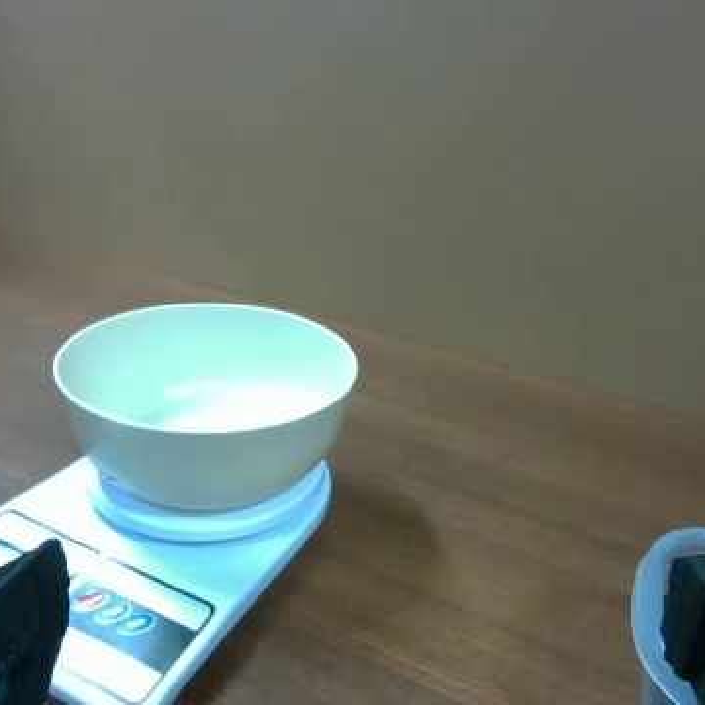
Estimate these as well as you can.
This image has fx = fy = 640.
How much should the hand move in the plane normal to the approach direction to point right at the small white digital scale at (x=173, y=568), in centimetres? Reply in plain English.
It's 10.4cm left and 16.1cm down in the gripper's frame.
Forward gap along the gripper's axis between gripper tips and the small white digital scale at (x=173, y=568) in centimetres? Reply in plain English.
17.3cm in the pointing direction.
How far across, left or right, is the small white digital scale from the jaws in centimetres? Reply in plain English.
From here, 10.4cm left.
